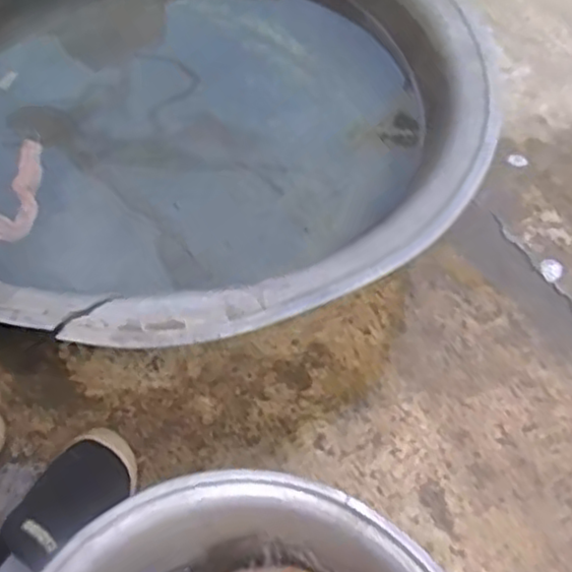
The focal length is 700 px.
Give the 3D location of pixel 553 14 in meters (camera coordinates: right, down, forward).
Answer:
(0.446, -0.459, 1.204)

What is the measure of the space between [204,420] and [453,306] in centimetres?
33.6

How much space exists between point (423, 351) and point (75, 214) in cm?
45.0

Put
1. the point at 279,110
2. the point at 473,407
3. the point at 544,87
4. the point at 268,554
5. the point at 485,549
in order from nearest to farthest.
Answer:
the point at 268,554 → the point at 485,549 → the point at 473,407 → the point at 279,110 → the point at 544,87

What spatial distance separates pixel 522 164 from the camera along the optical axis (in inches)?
40.45

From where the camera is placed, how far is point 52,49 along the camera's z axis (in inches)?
37.65

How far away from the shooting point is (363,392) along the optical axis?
2.744 feet

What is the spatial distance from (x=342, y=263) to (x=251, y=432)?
0.800 feet

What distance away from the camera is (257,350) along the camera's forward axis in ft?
2.78

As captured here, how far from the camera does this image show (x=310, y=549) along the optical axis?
65.3cm

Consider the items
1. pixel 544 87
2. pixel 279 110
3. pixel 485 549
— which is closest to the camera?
pixel 485 549

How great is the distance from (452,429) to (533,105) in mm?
540

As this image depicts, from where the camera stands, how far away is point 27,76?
3.083ft

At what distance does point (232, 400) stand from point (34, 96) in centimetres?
50.7

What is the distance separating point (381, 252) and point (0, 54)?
0.63m

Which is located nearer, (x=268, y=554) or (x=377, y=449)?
(x=268, y=554)

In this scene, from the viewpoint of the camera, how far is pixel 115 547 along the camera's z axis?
0.61 m

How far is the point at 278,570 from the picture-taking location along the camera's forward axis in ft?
2.15

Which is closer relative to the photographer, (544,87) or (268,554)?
(268,554)

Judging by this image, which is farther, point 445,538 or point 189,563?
point 445,538

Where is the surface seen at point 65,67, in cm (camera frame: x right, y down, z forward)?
(-31.6, -31.3, 95.3)

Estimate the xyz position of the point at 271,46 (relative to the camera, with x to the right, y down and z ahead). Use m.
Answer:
(-0.021, -0.352, 1.005)

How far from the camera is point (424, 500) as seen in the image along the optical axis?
2.551 ft
